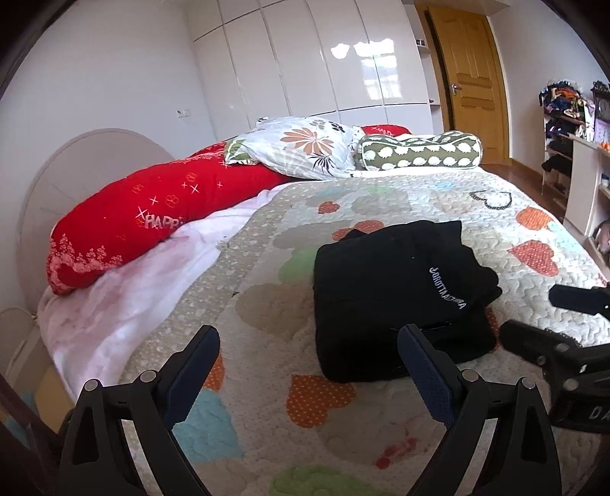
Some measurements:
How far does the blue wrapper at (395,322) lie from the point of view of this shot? Blue wrapper not visible
If I'm looking through this camera, how far away is pixel (233,131)? 172.4 cm
Which of pixel (219,292) and pixel (442,368) is at the front, depth-wise? Pixel (442,368)
